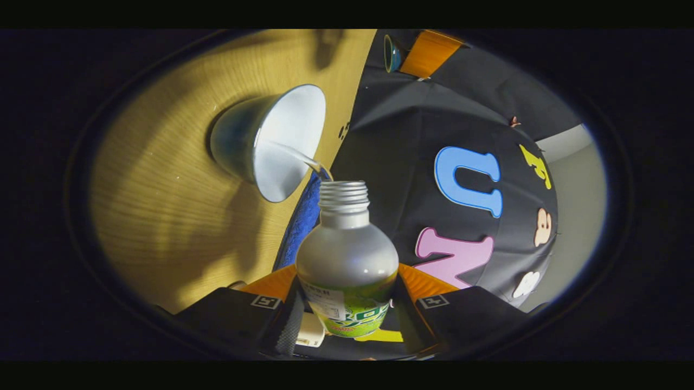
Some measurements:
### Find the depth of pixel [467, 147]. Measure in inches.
17.8 inches

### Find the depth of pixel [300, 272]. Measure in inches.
3.8 inches

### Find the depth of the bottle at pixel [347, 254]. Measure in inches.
3.4 inches

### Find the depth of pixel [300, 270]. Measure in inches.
3.7 inches

